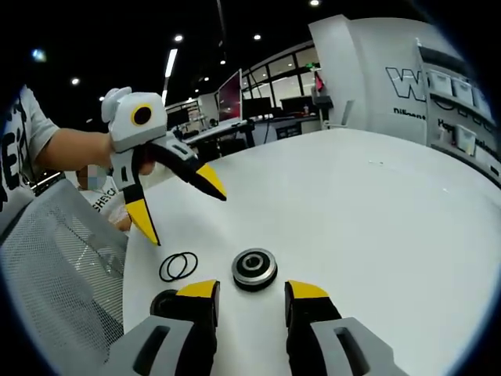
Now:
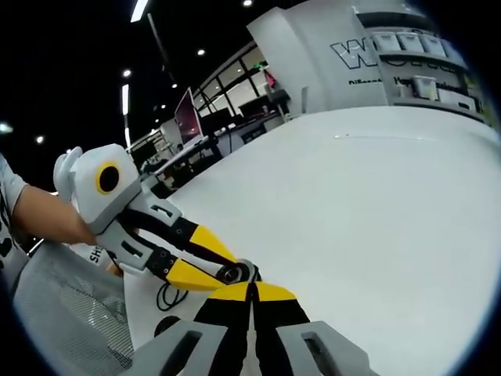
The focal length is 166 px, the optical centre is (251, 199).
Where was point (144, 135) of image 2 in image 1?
[180, 101]
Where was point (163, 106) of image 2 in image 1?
[206, 79]
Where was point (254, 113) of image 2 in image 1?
[294, 110]
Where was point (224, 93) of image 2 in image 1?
[269, 82]
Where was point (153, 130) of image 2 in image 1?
[190, 98]
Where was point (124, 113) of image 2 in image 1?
[166, 76]
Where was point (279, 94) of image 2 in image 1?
[324, 99]
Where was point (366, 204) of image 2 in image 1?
[384, 237]
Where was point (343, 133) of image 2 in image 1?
[378, 159]
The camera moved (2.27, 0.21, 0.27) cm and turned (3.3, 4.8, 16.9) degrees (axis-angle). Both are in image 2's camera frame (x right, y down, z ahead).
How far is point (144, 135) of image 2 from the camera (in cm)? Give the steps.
Match in image 1: (180, 101)
Lens distortion: too large to triangulate
Depth ~ 403.6 cm
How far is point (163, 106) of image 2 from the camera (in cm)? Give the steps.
Match in image 1: (206, 79)
Lens distortion: too large to triangulate
Depth ~ 342.1 cm
